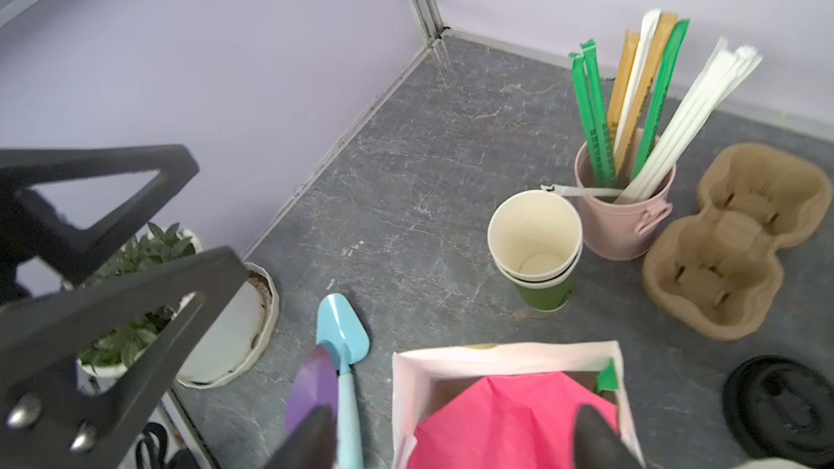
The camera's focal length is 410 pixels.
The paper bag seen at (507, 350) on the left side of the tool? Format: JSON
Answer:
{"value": false}
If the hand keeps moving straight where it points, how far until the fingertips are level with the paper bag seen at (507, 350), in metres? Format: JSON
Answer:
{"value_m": 0.087}
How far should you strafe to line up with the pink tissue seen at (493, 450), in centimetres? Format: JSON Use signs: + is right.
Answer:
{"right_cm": 2.3}
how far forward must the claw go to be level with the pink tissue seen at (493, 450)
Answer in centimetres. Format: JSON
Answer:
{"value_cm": 6.8}
